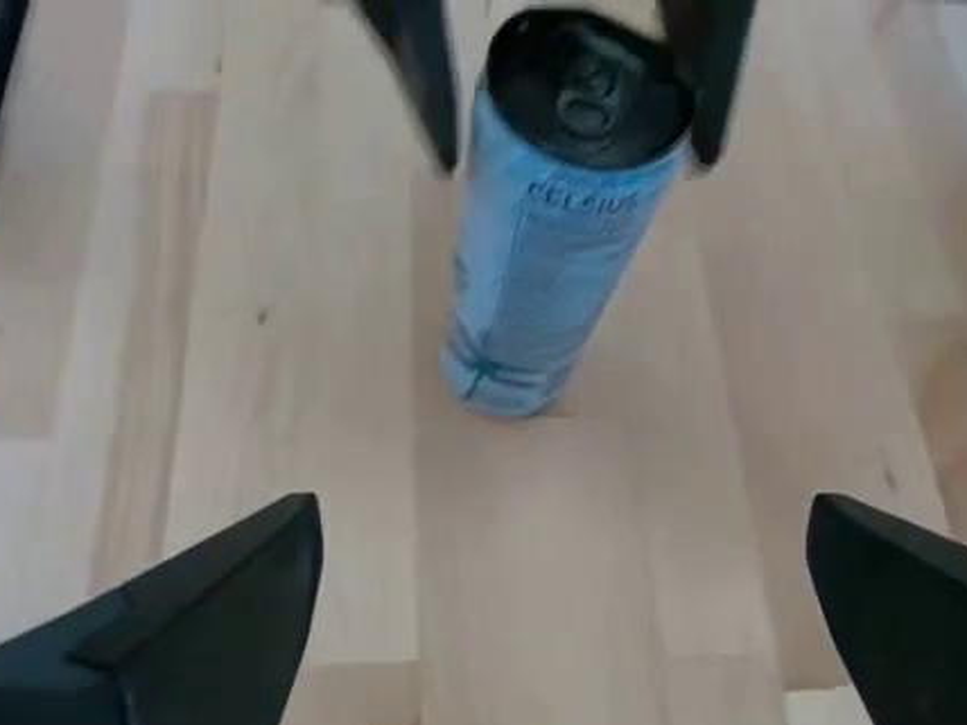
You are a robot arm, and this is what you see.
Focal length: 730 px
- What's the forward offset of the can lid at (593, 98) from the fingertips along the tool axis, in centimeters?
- About 9.3 cm
